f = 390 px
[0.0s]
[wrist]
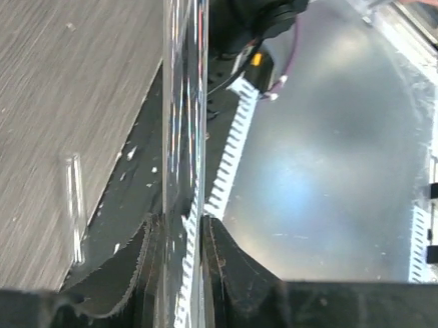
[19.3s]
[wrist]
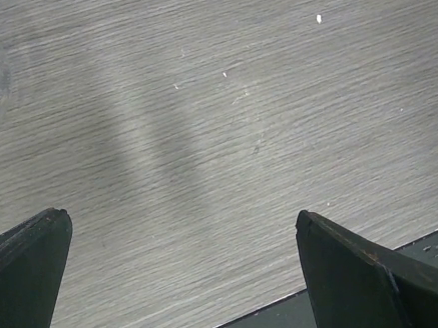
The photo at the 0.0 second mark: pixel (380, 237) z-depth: 22.8 inches
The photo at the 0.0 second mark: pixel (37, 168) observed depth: 12.8 inches
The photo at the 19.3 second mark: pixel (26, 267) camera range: 4.2 inches
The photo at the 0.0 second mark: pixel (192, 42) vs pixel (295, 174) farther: Pixel (295, 174)
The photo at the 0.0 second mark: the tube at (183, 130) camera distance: 5.3 inches
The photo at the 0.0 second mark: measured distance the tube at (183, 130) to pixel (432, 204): 26.2 inches
